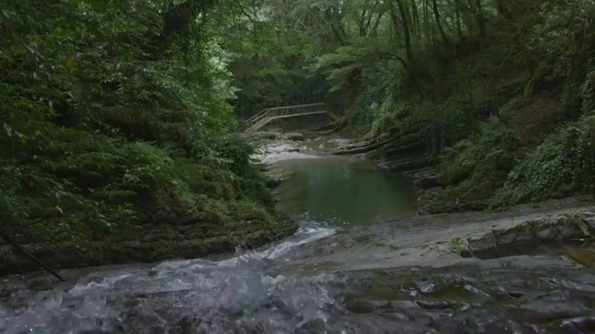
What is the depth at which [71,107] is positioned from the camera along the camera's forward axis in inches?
268

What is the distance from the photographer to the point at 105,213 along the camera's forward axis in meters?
6.16

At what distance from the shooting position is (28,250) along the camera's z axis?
214 inches

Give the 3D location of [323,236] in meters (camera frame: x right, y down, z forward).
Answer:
(0.55, 1.46, 10.81)

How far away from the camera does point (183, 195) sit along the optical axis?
26.7 feet

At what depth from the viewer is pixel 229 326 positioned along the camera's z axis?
353cm

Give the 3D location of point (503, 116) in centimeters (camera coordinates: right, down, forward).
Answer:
(564, -138, 1431)

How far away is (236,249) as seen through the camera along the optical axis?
8.42 meters

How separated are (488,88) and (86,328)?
1529 centimetres

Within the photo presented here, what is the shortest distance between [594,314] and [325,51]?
27.0m

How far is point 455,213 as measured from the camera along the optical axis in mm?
11504

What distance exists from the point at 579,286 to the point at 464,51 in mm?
18166

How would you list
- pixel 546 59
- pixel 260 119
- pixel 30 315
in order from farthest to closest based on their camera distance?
pixel 260 119
pixel 546 59
pixel 30 315

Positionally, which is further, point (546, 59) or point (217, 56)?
point (217, 56)

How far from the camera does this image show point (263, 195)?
11831 mm

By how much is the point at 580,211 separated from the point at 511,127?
730 centimetres

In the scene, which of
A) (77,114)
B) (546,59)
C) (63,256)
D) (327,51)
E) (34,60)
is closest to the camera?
(34,60)

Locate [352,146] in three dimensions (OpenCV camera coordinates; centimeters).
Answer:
(291, -108, 2727)

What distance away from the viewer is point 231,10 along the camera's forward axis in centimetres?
1079

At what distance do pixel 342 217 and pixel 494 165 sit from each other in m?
4.00

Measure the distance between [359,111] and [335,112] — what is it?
616 centimetres

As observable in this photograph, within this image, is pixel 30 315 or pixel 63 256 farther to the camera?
pixel 63 256

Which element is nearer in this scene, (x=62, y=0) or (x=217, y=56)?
(x=62, y=0)
